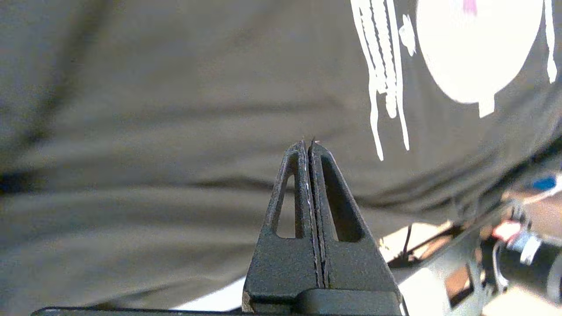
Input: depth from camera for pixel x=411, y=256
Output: about 42.2 centimeters
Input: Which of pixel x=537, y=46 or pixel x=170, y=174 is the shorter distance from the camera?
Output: pixel x=170, y=174
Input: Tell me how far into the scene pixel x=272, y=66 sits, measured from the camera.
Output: about 18.4 centimeters
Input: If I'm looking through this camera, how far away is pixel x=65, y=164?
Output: about 14.6 centimeters
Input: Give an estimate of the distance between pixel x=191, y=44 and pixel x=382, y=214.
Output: about 22.2 centimeters
